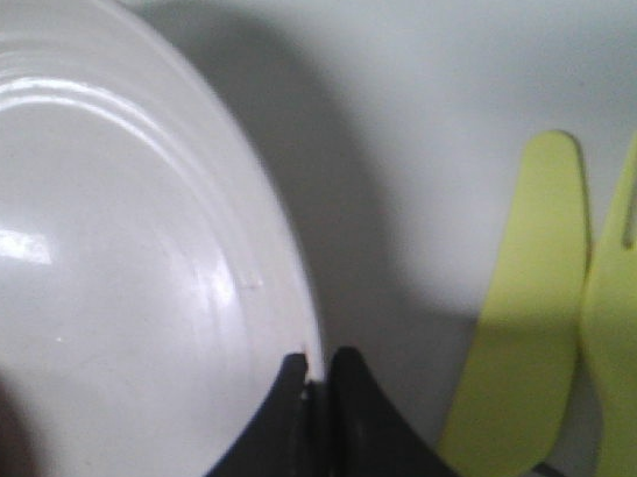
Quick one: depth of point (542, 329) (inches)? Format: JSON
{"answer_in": 4.7}

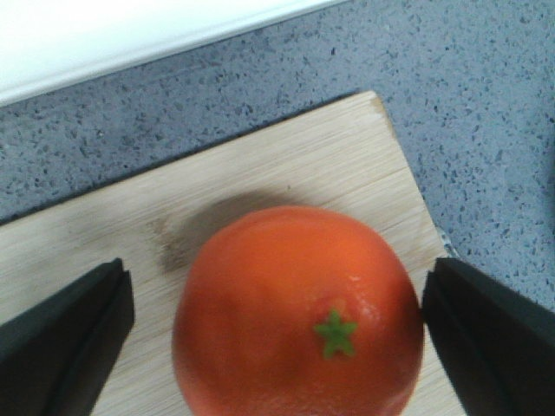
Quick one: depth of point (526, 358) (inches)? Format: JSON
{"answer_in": 2.7}

